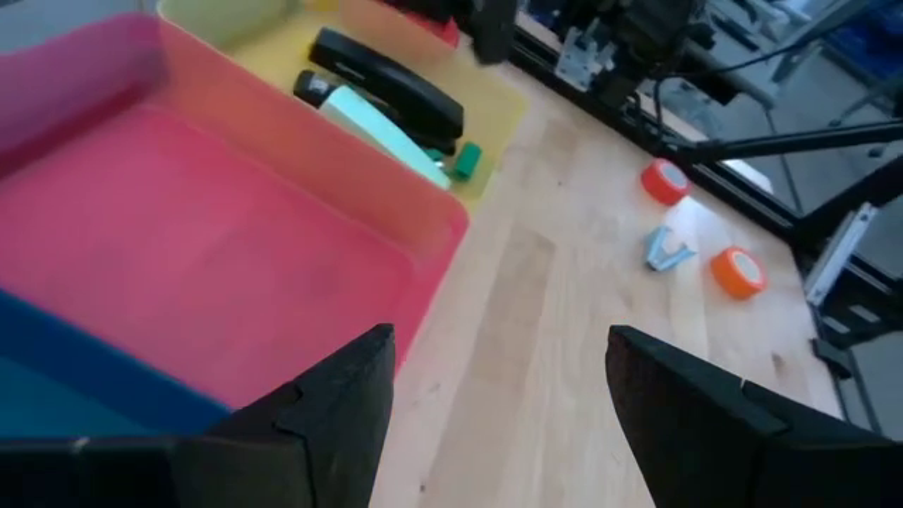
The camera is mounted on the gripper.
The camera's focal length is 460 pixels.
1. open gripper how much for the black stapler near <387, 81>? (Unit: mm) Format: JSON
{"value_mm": 37}
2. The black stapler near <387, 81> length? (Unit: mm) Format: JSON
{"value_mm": 147}
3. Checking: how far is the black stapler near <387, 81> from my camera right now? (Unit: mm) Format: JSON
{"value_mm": 387}
